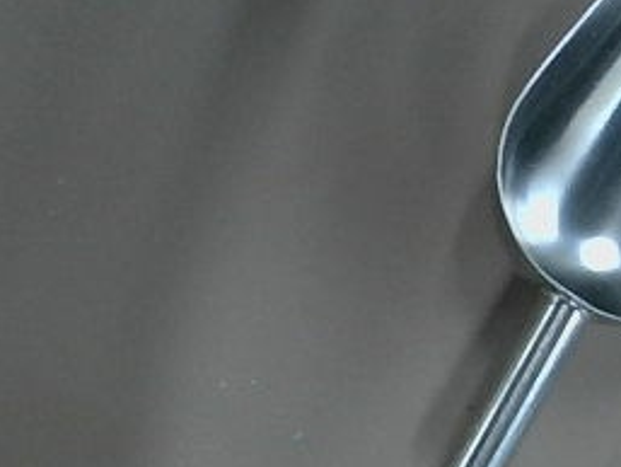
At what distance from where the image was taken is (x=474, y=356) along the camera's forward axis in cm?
40.9

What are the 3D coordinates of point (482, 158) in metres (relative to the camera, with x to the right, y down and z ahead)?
(0.063, -0.027, 0.413)

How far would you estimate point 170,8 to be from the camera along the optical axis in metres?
0.412

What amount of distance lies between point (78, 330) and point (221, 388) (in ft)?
0.184

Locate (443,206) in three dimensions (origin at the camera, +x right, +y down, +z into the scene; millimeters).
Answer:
(48, -9, 411)

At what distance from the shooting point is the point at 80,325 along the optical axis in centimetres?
40.6

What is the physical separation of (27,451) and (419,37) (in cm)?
20.8

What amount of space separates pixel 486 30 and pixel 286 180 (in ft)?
0.297

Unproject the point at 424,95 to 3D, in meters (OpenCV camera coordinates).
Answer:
(0.041, -0.050, 0.413)

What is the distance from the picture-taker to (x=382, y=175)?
0.411 m

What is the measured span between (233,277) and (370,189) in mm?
59

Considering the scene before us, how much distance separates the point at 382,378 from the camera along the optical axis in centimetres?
40.8

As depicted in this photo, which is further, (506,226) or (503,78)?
(503,78)

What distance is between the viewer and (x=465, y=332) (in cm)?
40.9

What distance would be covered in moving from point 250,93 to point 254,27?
23mm

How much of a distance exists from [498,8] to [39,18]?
0.166 metres

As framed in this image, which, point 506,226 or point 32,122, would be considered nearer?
point 506,226

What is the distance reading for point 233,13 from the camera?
16.24 inches

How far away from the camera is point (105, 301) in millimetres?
406

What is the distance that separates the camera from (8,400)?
0.403 metres
